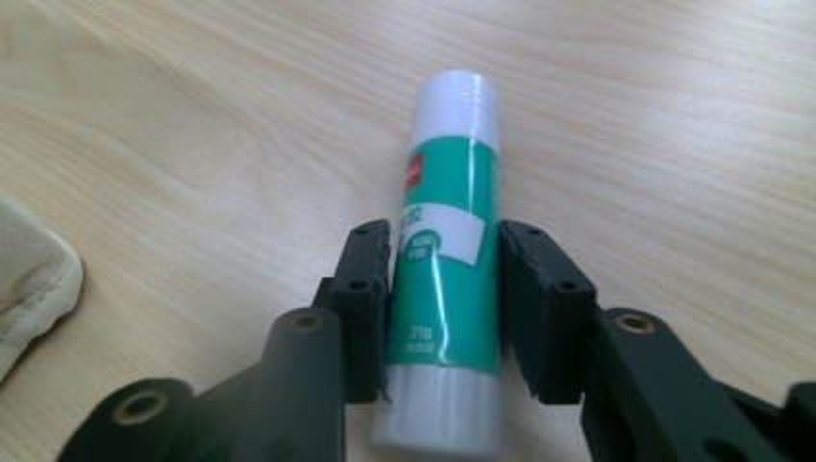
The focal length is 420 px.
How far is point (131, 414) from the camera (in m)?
0.05
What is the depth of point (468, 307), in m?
0.08
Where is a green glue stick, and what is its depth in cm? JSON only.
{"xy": [439, 418], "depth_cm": 7.4}
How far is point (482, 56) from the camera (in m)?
0.16
